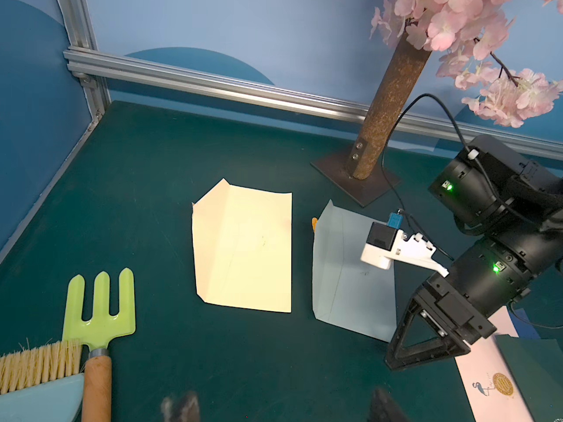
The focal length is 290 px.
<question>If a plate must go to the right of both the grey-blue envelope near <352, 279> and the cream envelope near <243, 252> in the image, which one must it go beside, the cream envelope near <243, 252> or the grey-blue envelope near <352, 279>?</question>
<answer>the grey-blue envelope</answer>
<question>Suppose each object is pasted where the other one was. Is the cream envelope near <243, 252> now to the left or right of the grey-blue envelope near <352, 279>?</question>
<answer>right</answer>
